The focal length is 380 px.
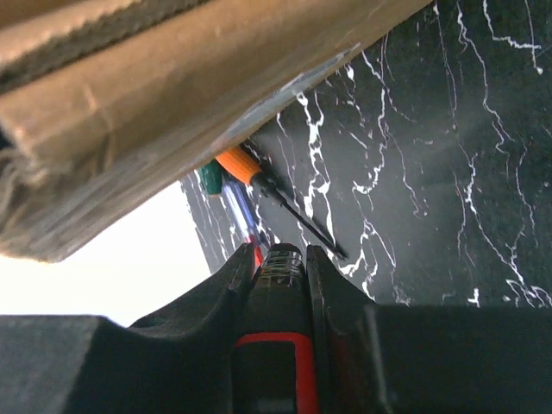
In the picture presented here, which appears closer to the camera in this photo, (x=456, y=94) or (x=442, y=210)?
(x=456, y=94)

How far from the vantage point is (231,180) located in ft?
1.455

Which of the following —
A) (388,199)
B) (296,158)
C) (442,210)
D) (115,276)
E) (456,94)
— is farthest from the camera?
(115,276)

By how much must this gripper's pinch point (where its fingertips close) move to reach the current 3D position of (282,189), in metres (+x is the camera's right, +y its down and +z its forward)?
(0.005, -0.036, 0.213)

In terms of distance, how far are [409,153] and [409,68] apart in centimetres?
5.0

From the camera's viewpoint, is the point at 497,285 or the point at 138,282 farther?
the point at 138,282

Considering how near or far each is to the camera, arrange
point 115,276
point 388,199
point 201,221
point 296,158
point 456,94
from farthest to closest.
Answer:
1. point 115,276
2. point 201,221
3. point 296,158
4. point 388,199
5. point 456,94

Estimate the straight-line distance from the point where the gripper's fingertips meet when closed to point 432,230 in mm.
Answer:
126

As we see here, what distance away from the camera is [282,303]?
9.2 cm

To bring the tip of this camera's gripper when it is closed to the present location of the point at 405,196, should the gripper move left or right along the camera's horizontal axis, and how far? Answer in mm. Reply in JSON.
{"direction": "right", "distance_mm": 82}

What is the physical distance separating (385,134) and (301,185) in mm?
114

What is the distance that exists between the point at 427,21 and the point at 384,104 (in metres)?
0.053

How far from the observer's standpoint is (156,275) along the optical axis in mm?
683

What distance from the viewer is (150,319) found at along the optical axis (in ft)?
0.261

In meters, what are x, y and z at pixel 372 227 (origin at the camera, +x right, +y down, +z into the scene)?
(0.072, 0.015, 0.276)

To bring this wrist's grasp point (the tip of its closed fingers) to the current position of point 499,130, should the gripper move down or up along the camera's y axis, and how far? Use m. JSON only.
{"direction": "up", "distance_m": 0.056}

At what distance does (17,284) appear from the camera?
1.886 feet

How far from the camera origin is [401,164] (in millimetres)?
232

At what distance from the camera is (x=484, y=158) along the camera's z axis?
18.6cm

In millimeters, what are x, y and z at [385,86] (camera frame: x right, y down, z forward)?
(66, -73, 222)

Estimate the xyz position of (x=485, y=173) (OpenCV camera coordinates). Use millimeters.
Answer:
(110, -17, 188)

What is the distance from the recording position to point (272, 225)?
1.336 ft

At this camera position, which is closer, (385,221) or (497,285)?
(497,285)

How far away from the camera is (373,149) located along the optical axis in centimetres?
24.7

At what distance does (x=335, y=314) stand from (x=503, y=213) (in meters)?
0.153

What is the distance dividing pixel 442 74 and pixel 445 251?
10.6 centimetres

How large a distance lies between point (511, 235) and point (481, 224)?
0.053 ft
